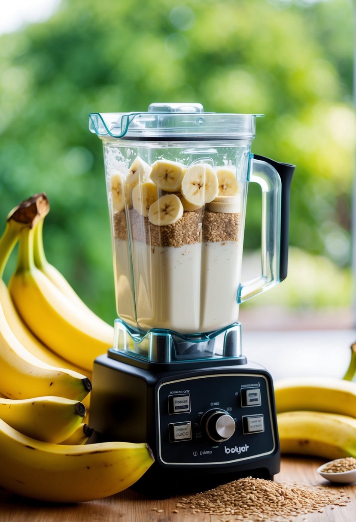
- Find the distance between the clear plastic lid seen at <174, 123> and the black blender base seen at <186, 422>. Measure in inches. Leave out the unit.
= 12.1
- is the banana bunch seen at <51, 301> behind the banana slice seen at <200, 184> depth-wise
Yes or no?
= Yes
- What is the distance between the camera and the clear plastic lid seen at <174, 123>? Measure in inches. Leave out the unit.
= 37.2
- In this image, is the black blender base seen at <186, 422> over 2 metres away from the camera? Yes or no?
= No
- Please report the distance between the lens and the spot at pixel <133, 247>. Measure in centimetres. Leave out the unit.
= 99.6
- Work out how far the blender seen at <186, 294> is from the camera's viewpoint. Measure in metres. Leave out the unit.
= 0.976
